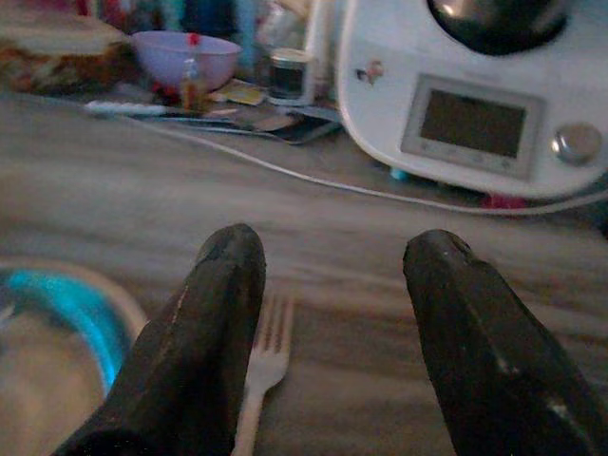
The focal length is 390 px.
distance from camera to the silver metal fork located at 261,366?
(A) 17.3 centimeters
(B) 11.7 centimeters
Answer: A
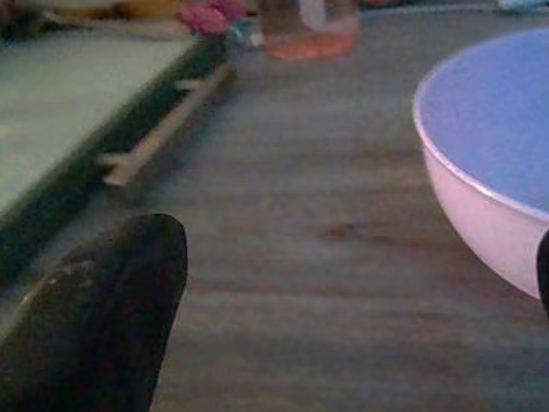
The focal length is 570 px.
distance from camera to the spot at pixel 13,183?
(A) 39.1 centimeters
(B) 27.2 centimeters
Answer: B
